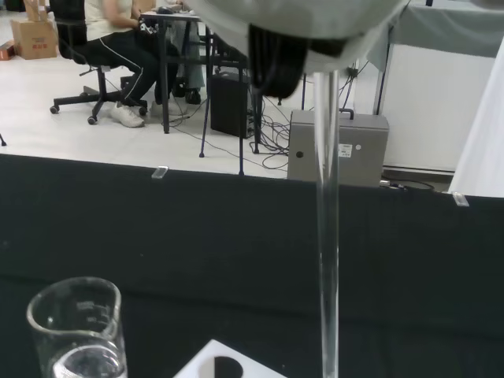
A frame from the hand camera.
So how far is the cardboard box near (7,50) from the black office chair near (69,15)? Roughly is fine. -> approximately 87 inches
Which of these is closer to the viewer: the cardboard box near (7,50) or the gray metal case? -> the gray metal case
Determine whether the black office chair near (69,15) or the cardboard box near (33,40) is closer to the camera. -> the black office chair
